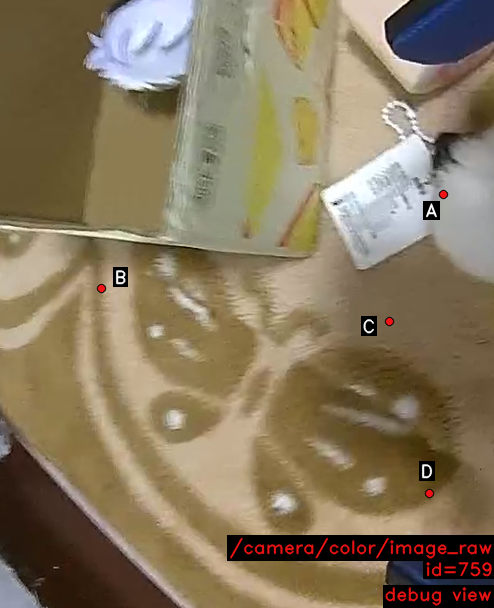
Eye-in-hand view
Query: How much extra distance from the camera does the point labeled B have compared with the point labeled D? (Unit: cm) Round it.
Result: 11 cm
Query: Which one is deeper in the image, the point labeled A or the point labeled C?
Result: The point labeled C
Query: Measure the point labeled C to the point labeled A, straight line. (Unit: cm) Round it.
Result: 7 cm
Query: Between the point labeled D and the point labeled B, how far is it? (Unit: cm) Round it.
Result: 22 cm
